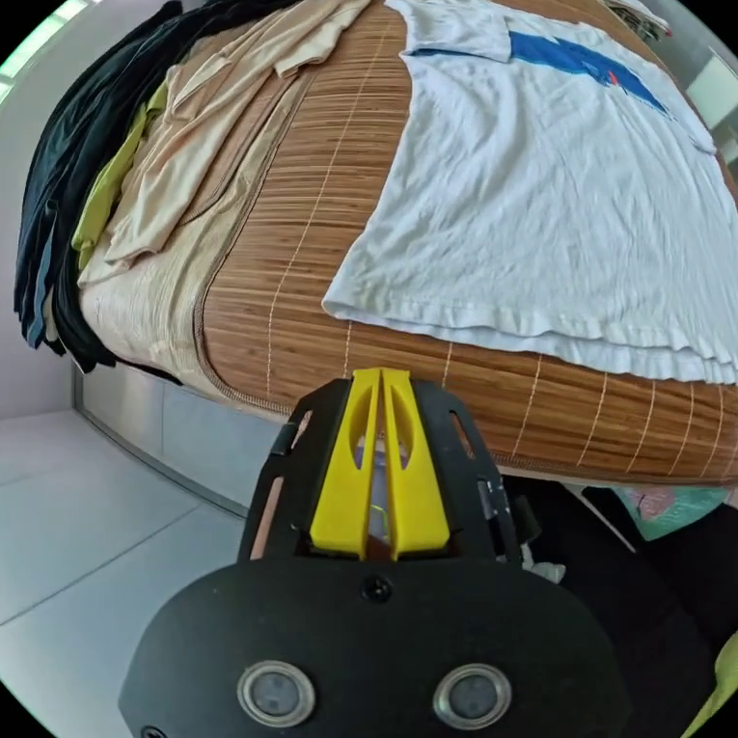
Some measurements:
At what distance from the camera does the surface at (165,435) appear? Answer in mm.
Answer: Approximately 1005 millimeters.
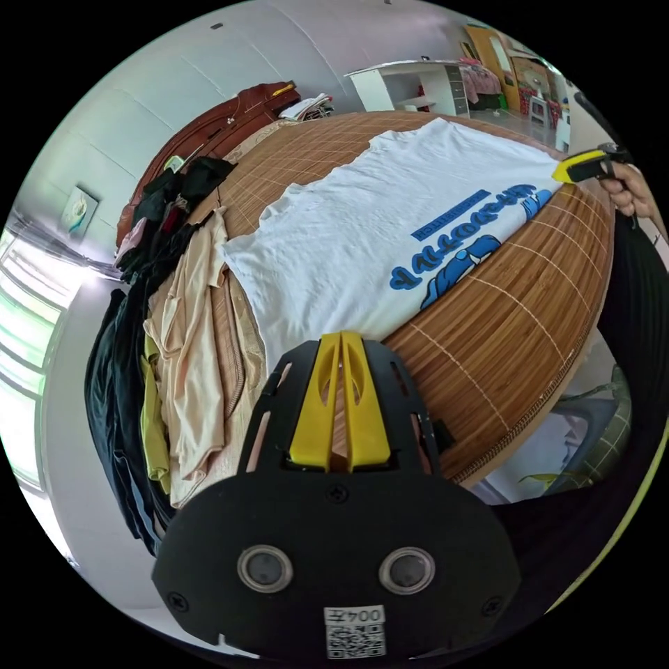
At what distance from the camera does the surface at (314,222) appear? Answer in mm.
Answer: Approximately 284 millimeters.
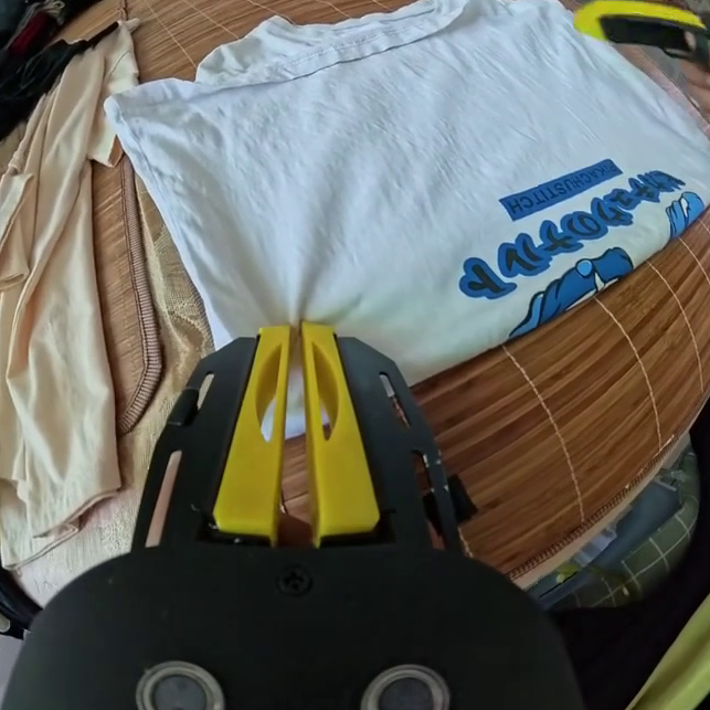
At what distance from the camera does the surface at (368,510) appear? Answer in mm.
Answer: Approximately 67 millimeters.
